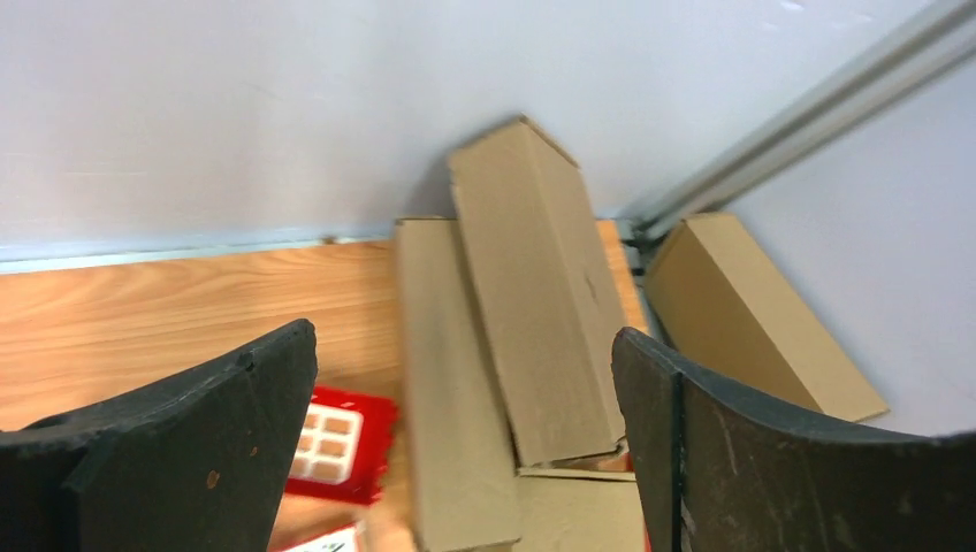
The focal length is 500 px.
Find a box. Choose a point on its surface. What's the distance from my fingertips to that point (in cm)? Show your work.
Where the fingertips would meet: pixel (463, 333), depth ≈ 14.9 cm
Box: pixel (536, 258), depth ≈ 25.8 cm
Forward = object depth - fingertip depth = 25.8 - 14.9 = 10.9 cm
Right of the fingertips ≈ 3.4 cm
Down from the fingertips ≈ -2.6 cm
Total distance = sqrt(forward^2 + right^2 + down^2) = sqrt(10.9^2 + 3.4^2 + (-2.6)^2) = 11.7 cm
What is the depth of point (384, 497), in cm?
31.8
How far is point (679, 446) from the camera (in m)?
0.096
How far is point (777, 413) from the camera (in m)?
0.079
